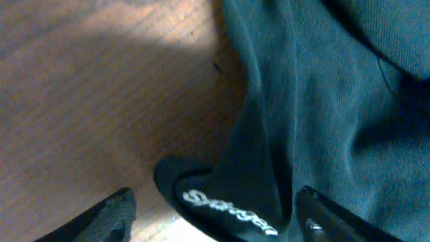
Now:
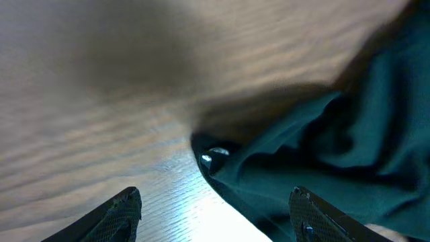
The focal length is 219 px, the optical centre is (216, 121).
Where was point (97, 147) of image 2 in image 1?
out of view
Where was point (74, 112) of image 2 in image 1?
out of view
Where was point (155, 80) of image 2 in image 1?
out of view
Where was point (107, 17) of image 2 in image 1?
out of view
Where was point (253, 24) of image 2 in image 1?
out of view
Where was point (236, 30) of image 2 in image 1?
out of view
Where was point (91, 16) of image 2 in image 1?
out of view
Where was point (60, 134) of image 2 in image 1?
out of view
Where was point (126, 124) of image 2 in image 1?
out of view
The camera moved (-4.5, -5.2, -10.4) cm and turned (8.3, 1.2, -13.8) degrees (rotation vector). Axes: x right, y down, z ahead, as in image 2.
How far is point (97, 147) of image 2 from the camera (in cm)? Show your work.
Same point in image 1: out of view, so can't triangulate
Depth by eye: about 18.1 cm
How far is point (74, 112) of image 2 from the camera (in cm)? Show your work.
Same point in image 1: out of view, so can't triangulate
Depth by eye: about 17.7 cm
